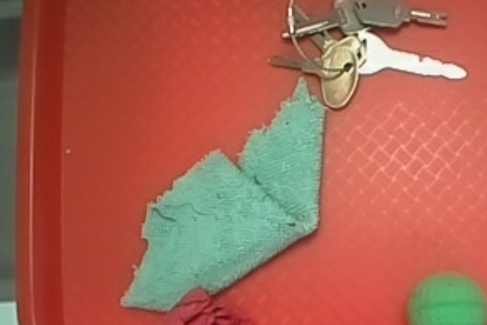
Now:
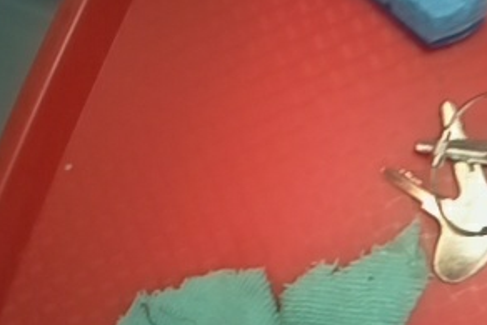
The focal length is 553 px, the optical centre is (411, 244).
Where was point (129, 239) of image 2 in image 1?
[127, 175]
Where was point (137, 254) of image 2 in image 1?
[136, 182]
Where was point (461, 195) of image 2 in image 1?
[324, 53]
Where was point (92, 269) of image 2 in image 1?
[111, 205]
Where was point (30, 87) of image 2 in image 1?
[23, 106]
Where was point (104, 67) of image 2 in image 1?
[64, 80]
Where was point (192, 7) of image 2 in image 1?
[105, 18]
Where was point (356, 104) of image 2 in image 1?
[235, 30]
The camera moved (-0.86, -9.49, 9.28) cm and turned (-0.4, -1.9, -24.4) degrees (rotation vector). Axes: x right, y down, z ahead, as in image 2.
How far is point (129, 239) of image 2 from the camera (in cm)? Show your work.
In image 1: (127, 175)
Lens distortion: too large to triangulate
Depth by eye ≈ 20.3 cm
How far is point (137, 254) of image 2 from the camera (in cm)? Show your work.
In image 1: (136, 182)
Lens distortion: too large to triangulate
Depth by eye ≈ 20.2 cm
